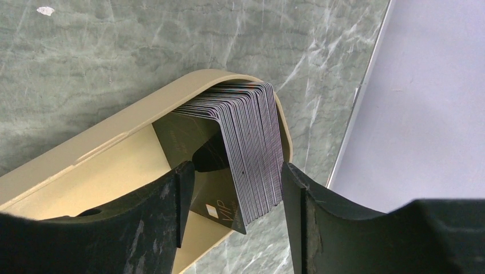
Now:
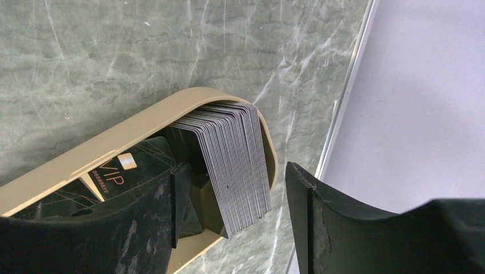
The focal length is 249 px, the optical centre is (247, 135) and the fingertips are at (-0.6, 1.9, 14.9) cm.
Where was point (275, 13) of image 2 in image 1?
out of view
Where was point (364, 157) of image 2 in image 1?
[380, 147]
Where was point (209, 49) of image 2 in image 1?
[248, 24]
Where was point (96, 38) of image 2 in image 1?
[146, 2]
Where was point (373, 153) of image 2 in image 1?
[387, 144]
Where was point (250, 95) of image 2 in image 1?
[281, 75]
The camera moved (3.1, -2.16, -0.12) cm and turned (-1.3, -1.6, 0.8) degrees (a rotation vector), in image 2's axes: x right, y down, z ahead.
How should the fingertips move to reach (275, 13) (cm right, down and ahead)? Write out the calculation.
In image 1: out of view, so can't triangulate
Depth by eye: about 19.1 cm
Right of the camera = (x - centre x) * depth / focal length = (275 - 247) * 19.1 / 249 = 2.1 cm
Down from the camera = (y - centre y) * depth / focal length = (13 - 135) * 19.1 / 249 = -9.4 cm
Offset = (right, down, depth) - fingertips = (2.1, -9.4, 19.1) - (-0.6, 1.9, 14.9) = (2.7, -11.3, 4.2) cm
If I closed now, would that point be between the fingertips? no
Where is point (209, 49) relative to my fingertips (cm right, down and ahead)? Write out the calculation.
In image 1: (248, 24)
Lens distortion: small
Without the rotation = (248, 24) rotated by (1.3, 1.6, -0.8) degrees = (253, 17)
Shift in x = 253 - 209 = 44 px
Pixels from centre = 253 - 247 = 6 px
Depth = (focal length * move right - pixels from centre * move ahead) / shift = (249 * 3.1 - 6 * (-0.12)) / 44 = (771.9 - (-0.72)) / 44 = 772.62 / 44 = 17.6 cm
Right of the camera = (x - centre x) * depth / focal length = (209 - 247) * 17.6 / 249 = -2.7 cm
Down from the camera = (y - centre y) * depth / focal length = (49 - 135) * 17.6 / 249 = -6.1 cm
Offset = (right, down, depth) - fingertips = (-2.7, -6.1, 17.6) - (-0.6, 1.9, 14.9) = (-2.1, -8.0, 2.7) cm
If I closed now, would that point be between the fingertips? no
